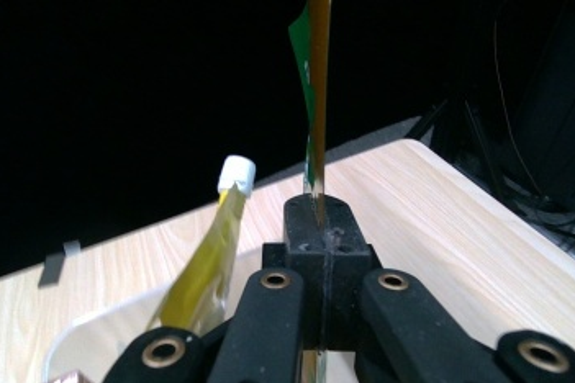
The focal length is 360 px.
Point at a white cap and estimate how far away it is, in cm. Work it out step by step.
Position in the image: (238, 171)
Edge pixels: (222, 172), (253, 178)
Span in pixels = √((253 − 222)² + (178 − 172)²) = 32 px
True span ≈ 1.9 cm
Depth = focal length × true span / span in pixels = 360 × 1.9 / 32 = 21.4 cm
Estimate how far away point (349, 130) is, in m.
1.29
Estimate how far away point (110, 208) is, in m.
0.98
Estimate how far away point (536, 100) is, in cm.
113.2
